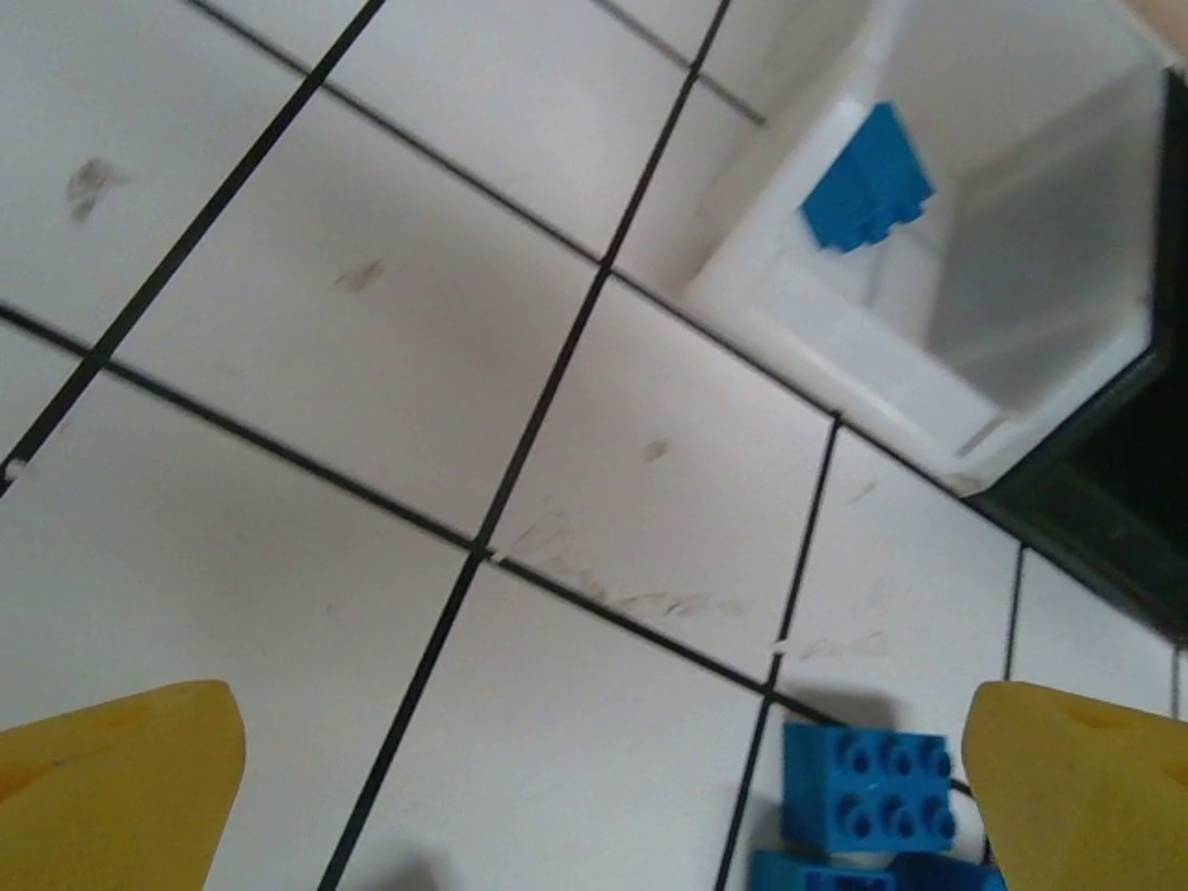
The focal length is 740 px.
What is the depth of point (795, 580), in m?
0.236
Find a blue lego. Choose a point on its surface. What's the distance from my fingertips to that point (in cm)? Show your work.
Where the fingertips would meet: at (601, 717), depth: about 9.4 cm
Blue lego: at (877, 186), depth: about 25.3 cm
Ahead = object depth - fingertip depth = 25.3 - 9.4 = 15.9 cm
Right of the fingertips: about 9.8 cm
Down from the fingertips: about -12.5 cm
Straight-line distance = sqrt(ahead^2 + right^2 + down^2) = sqrt(15.9^2 + 9.8^2 + (-12.5)^2) = 22.5 cm
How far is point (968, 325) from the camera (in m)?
0.280
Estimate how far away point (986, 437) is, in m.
0.230
